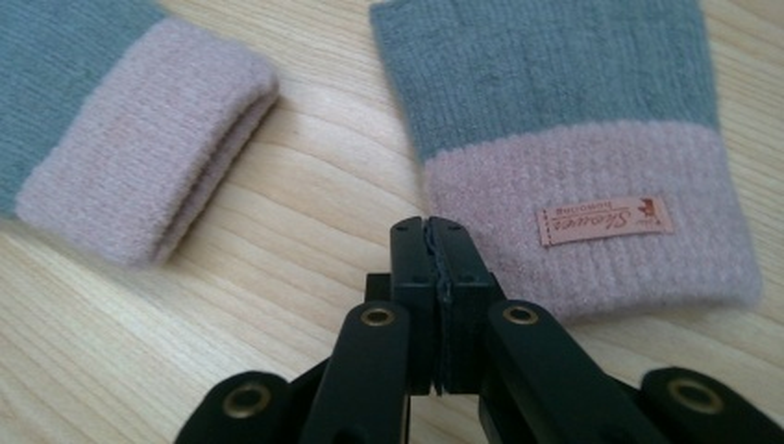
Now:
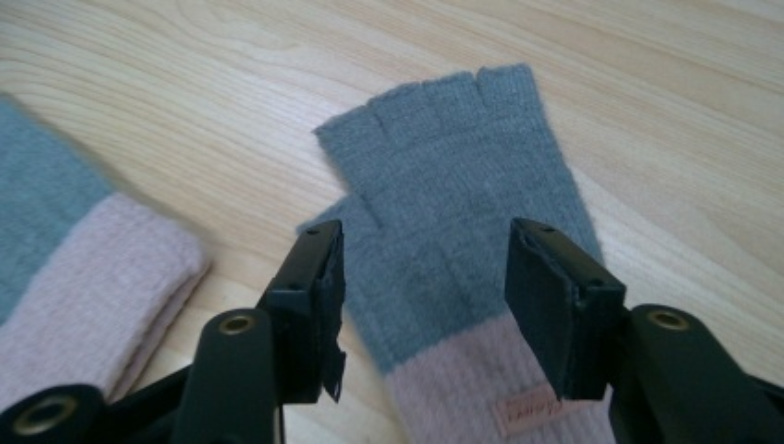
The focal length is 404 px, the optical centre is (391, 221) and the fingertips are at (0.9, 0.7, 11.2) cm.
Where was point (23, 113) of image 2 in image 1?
out of view
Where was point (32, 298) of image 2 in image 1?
[85, 118]
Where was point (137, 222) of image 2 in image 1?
[199, 40]
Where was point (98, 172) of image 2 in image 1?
[151, 2]
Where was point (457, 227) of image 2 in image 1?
[550, 34]
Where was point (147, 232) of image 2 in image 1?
[210, 49]
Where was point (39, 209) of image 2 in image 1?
[88, 38]
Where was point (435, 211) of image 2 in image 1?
[529, 14]
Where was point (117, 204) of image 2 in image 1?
[175, 24]
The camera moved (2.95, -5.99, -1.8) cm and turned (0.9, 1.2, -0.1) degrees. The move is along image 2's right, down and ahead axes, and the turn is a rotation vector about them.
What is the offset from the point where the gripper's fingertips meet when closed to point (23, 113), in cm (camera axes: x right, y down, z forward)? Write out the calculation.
Match in image 1: out of view, so can't triangulate
Estimated depth ≈ 18.2 cm
Right of the camera ≈ -16.8 cm
Down from the camera ≈ -4.9 cm
Offset = (right, down, depth) - fingertips = (-16.8, -4.9, 18.2) - (0.9, 0.7, 11.2) = (-17.7, -5.6, 7.0) cm
Between the fingers? no
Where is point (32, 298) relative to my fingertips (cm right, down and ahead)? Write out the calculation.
Match in image 1: (85, 118)
Lens distortion: small
Without the rotation = (85, 118) rotated by (-0.9, -1.2, 0.1) degrees = (73, 123)
Disparity in y = 123 - 298 = -175 px
Pixels from centre = 123 - 221 = -98 px
Depth = (focal length × move down - pixels from centre × move ahead) / disparity = (404 × (-5.99) - (-98) × (-1.8)) / (-175) = (-2419.96 - 176.4) / (-175) = -2596.36 / (-175) = 14.8 cm
Right of the camera ≈ -13.3 cm
Down from the camera ≈ 2.9 cm
Offset = (right, down, depth) - fingertips = (-13.3, 2.9, 14.8) - (0.9, 0.7, 11.2) = (-14.2, 2.2, 3.6) cm
Between the fingers? no
